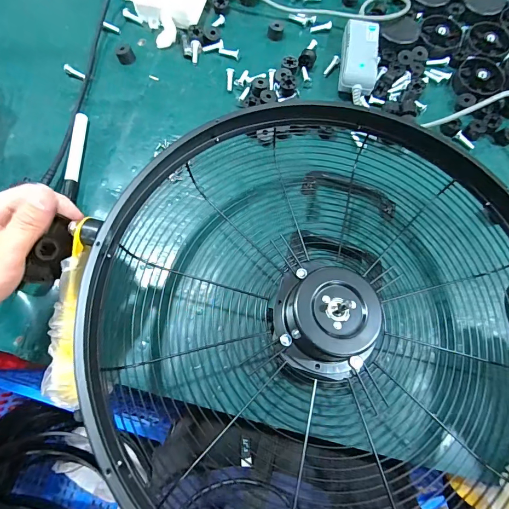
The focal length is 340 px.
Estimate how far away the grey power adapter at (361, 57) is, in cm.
50.4
